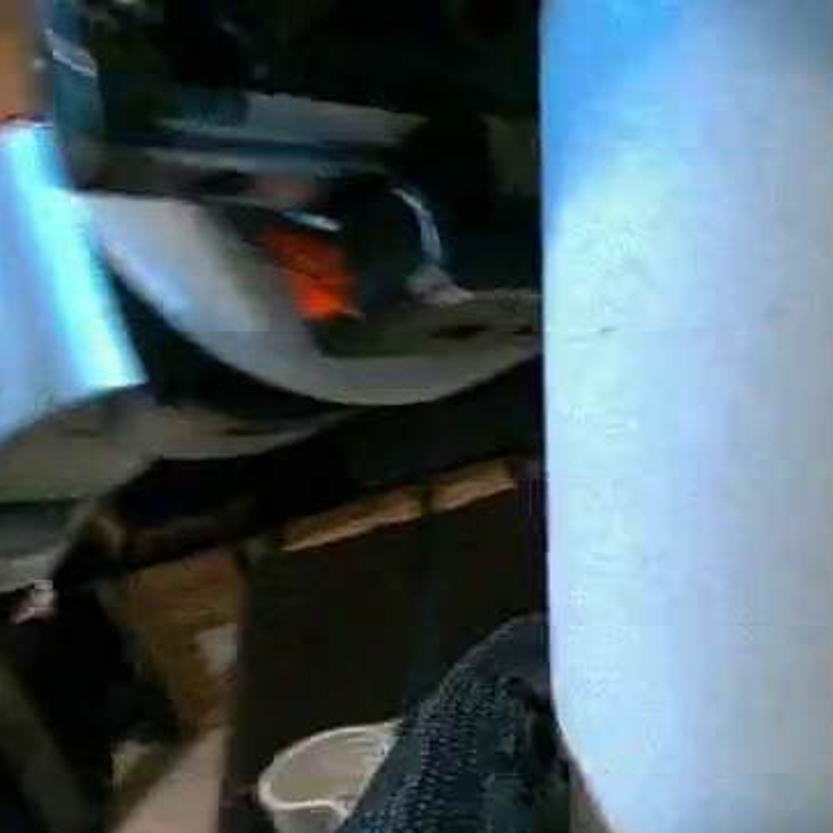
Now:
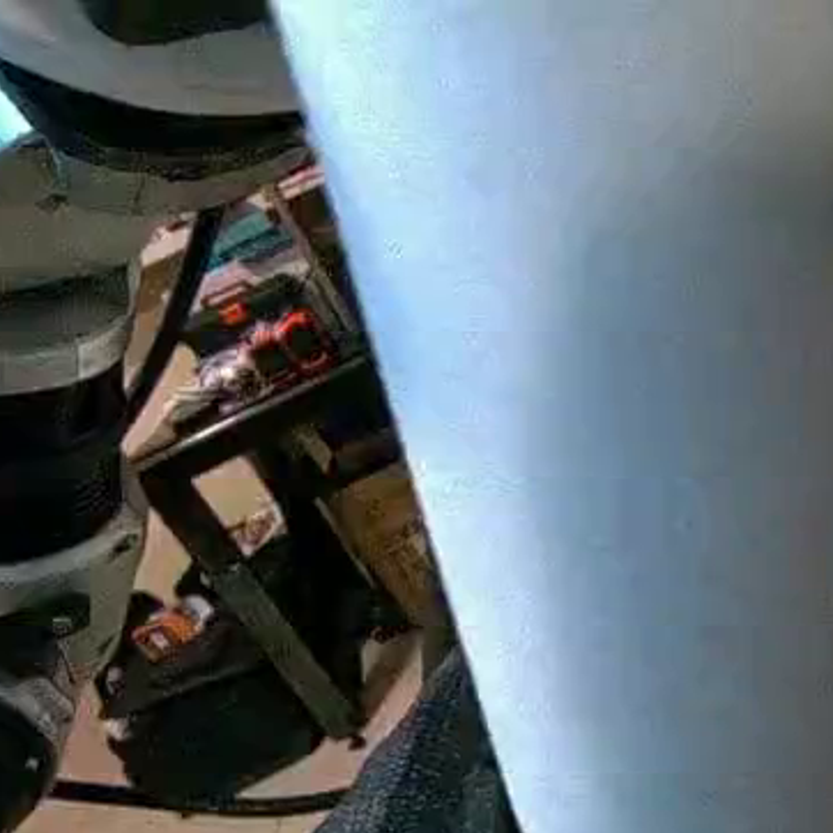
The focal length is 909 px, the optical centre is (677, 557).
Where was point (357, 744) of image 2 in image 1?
out of view
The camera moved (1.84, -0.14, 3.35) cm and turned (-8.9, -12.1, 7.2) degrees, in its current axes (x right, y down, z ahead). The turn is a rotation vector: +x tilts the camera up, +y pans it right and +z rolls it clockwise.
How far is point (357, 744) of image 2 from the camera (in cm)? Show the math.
In image 1: out of view, so can't triangulate
Depth ~ 173.0 cm
